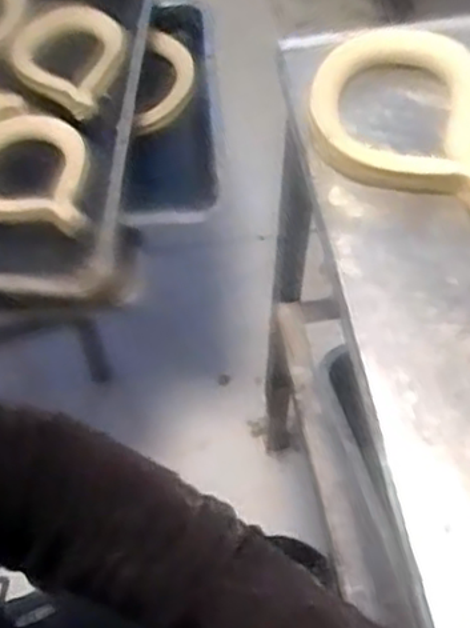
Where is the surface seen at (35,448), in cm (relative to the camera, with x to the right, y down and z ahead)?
(-9.2, 6.2, 38.4)

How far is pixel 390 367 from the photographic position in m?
0.597

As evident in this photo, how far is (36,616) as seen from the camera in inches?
26.56

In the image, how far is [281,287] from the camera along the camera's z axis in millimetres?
1045

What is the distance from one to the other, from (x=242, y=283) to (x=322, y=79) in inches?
34.27

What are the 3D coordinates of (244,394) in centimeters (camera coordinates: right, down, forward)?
(1.5, 13.8, 145.9)

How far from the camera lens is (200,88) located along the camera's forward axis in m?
1.143

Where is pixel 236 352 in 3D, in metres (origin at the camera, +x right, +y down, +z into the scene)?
(0.001, 0.070, 1.521)

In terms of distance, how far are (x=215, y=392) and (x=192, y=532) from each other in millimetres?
1069

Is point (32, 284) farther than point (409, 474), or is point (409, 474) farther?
point (32, 284)

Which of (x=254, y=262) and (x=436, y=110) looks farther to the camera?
(x=254, y=262)

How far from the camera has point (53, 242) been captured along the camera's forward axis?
1.011m

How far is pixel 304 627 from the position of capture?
1.314 feet

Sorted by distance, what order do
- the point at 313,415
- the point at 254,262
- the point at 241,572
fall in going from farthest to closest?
1. the point at 254,262
2. the point at 313,415
3. the point at 241,572

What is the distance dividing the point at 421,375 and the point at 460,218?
0.139 meters

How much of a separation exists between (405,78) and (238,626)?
19.78 inches

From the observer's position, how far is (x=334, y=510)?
86.8 cm

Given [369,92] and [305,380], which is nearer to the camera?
[369,92]

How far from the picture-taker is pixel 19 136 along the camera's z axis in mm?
1025

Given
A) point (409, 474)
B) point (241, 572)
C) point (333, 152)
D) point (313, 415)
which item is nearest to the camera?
point (241, 572)

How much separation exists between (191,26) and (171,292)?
520 mm

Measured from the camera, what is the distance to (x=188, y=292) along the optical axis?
158.5 centimetres

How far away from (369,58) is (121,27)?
0.464 metres
